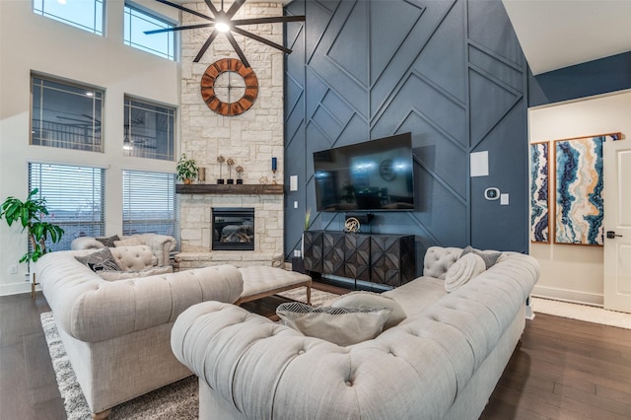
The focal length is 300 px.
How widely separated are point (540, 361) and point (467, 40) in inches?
132

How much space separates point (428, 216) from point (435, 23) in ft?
8.00

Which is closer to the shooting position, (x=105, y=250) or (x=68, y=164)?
(x=105, y=250)

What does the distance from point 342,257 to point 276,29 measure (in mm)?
4534

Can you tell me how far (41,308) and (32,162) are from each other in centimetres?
213

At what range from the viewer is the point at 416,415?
2.17 ft

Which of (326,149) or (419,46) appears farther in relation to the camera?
(326,149)

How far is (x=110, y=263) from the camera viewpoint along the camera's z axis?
6.85 ft

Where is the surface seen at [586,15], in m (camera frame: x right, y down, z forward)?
(1.91, -1.38, 2.11)

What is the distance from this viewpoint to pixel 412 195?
377 centimetres

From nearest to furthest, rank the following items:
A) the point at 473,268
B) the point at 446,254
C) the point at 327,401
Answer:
1. the point at 327,401
2. the point at 473,268
3. the point at 446,254

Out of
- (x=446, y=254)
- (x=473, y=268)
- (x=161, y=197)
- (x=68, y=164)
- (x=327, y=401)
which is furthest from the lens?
(x=161, y=197)

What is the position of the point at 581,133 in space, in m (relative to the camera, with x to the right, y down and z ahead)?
(3.26, -0.94, 3.66)

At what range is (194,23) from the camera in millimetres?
5711

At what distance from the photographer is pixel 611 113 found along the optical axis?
3473mm

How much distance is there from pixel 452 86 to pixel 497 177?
1251mm

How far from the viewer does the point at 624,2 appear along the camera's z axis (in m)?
1.94

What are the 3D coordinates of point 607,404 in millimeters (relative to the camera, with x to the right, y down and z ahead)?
(1698, 1131, 1731)

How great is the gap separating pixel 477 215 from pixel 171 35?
20.6 ft

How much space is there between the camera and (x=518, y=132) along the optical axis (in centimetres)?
314

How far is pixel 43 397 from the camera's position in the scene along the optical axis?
1.76 m

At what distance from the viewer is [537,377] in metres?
2.01

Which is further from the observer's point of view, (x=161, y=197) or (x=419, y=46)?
(x=161, y=197)
